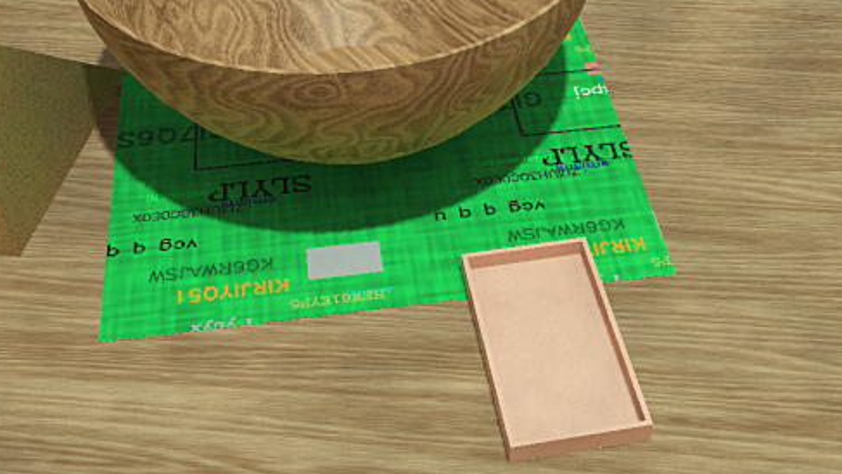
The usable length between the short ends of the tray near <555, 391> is 99 mm.
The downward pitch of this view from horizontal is 45 deg.
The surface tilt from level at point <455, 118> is 61 deg.
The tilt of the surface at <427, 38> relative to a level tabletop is 39 deg.
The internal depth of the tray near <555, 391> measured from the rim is 8 mm.
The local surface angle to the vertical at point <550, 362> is 90 deg.
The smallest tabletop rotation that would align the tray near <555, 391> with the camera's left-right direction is 81 deg.
